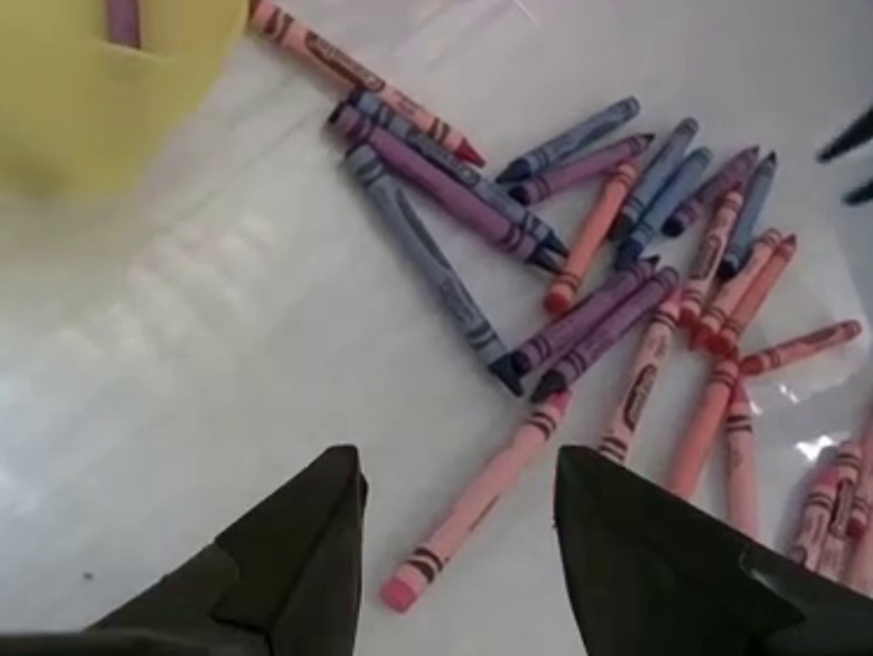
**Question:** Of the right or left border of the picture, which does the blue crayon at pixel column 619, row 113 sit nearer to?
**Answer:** right

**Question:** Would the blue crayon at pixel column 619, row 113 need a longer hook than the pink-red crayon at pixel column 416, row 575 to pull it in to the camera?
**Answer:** yes

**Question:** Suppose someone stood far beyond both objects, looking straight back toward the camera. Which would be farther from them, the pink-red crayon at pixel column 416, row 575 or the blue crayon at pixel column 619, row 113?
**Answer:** the pink-red crayon

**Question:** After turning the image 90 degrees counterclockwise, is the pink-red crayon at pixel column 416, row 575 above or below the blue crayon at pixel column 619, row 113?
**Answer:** below

